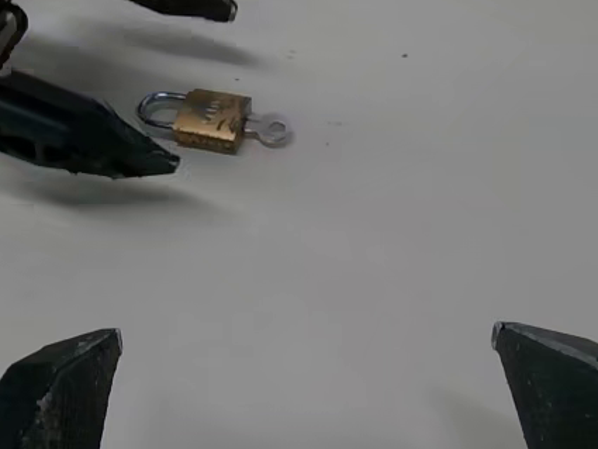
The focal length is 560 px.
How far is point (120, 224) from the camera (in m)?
0.180
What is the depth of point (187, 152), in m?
0.197
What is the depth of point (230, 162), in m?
0.194
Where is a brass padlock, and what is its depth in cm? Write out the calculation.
Location: (213, 121)
Edge pixels: (138, 110), (289, 132)
Size in pixels = sqrt((289 - 138)**2 + (132 - 110)**2) = 153 px
Physical size ~ 5.8 cm
Distance from the camera = focal length * physical size / size in pixels = 560 * 5.8 / 153 = 21.2 cm
